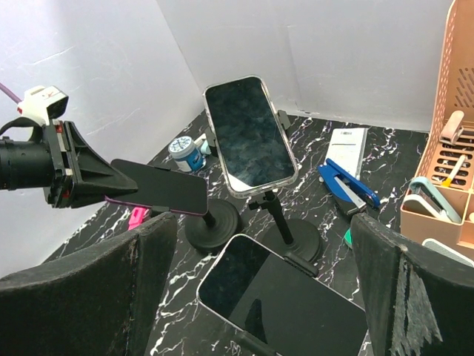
<question>To centre the pink clip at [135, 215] in the photo, should the camera be panned right or left?</question>
<answer>left</answer>
<question>If the phone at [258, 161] were slid straight toward the pink clip, would it move right or left across the image?</question>
<answer>left</answer>
<question>A scanner reads this picture one horizontal line at a time, beginning with the top line. Which of the phone or the pink clip does it reach first?</question>
<answer>the phone</answer>
<question>Suppose a coordinate system puts the phone at a lower x than the blue stapler. Toward which image side, left or right, does x increase?</question>
<answer>right</answer>
<question>If this photo were rotated 180 degrees, which would then sit nearer the bottom edge, the pink clip or the phone?</question>
<answer>the phone</answer>
<question>If this image were projected onto a see-through screen, is the blue stapler on the right or left for viewers on the projector's side?</question>
<answer>right</answer>
